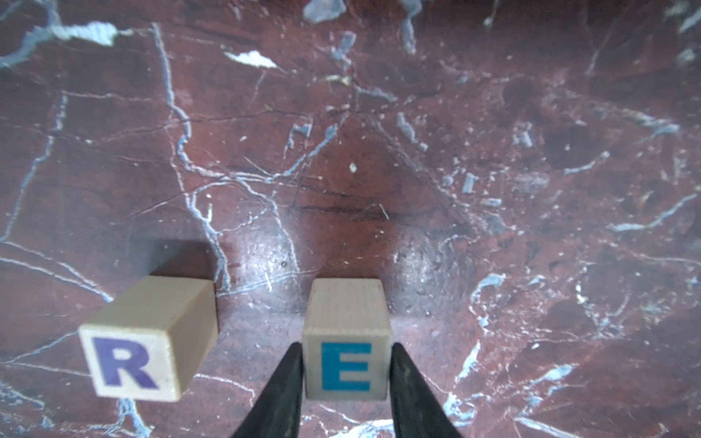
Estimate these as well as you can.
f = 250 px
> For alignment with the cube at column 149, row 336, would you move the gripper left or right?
left
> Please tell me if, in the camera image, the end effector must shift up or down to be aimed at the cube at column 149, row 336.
up
